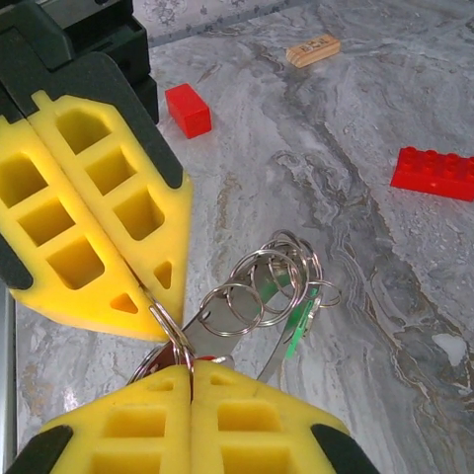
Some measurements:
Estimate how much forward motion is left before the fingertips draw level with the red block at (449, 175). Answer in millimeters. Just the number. 233
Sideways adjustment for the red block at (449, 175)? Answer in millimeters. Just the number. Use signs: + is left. -214
